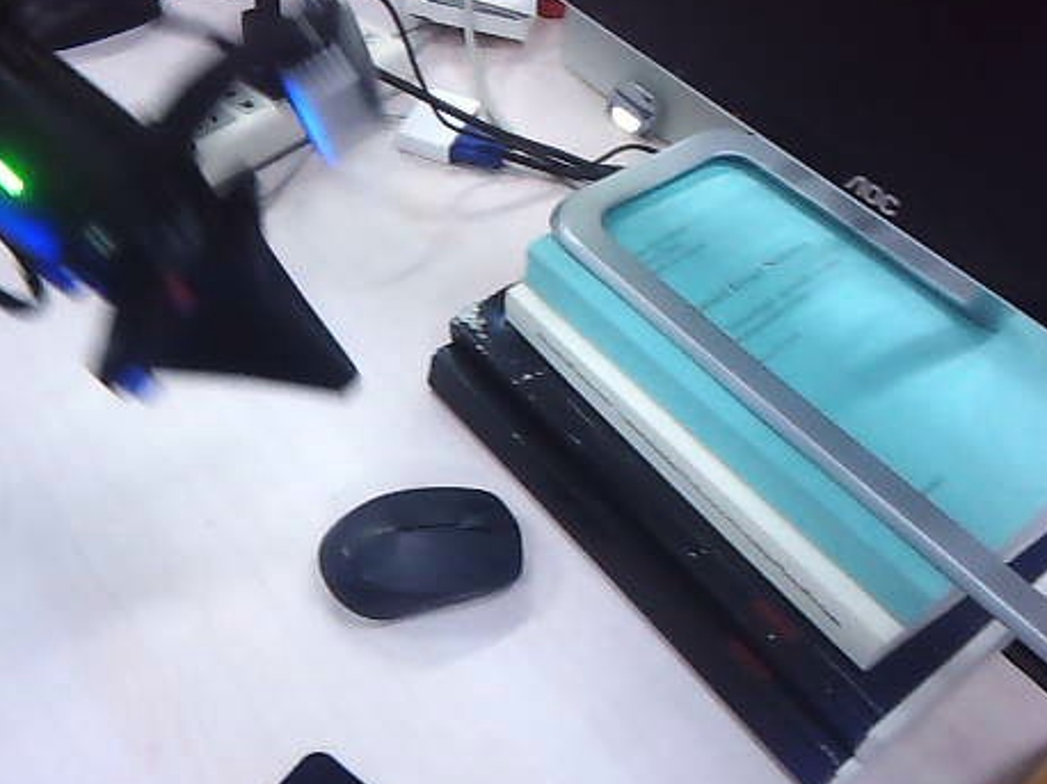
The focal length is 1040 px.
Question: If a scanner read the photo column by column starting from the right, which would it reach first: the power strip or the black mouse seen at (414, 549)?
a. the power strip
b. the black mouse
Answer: b. the black mouse

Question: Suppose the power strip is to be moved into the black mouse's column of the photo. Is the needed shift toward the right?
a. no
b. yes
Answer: b. yes

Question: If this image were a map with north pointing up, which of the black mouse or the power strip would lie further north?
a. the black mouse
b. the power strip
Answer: b. the power strip

